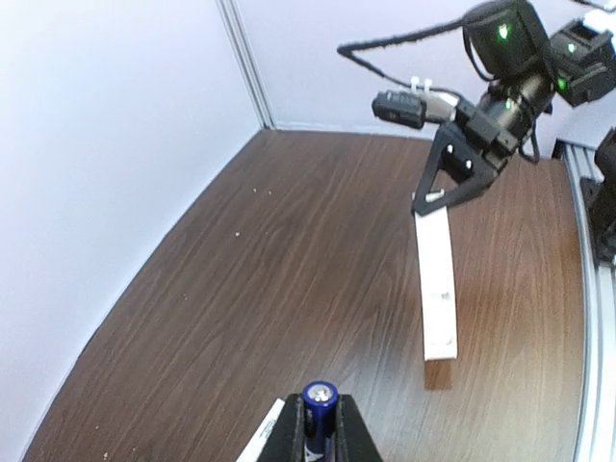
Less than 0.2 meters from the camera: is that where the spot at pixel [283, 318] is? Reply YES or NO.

NO

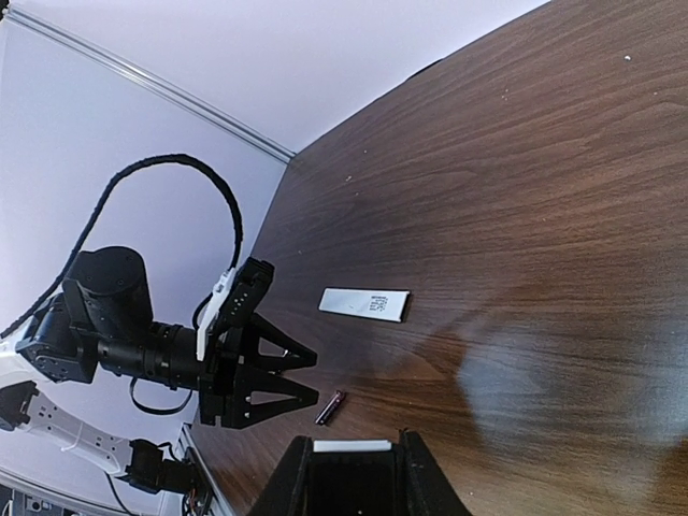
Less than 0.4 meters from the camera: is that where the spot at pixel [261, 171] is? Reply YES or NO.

NO

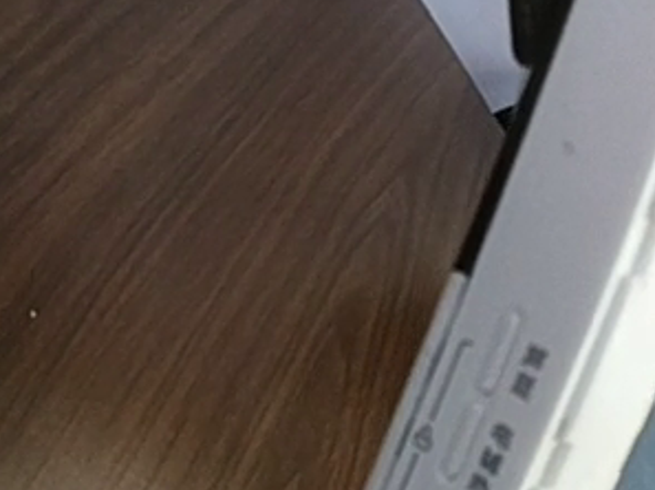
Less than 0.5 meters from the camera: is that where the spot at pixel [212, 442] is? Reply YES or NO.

YES

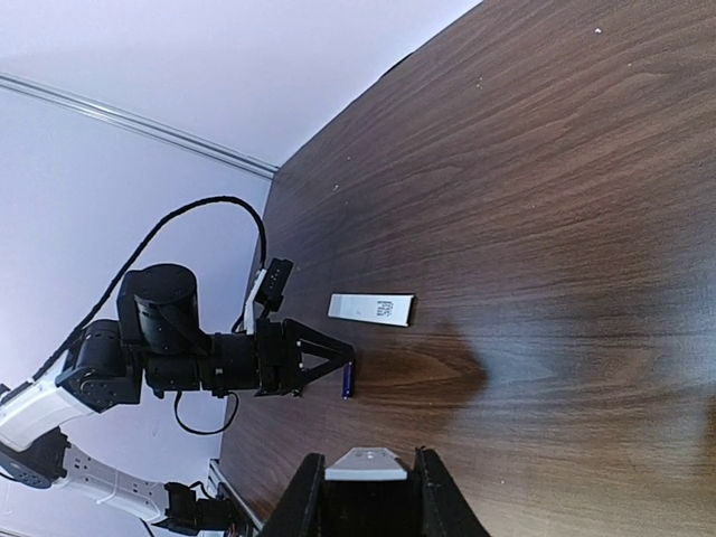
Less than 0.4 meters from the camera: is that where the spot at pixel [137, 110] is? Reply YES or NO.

NO

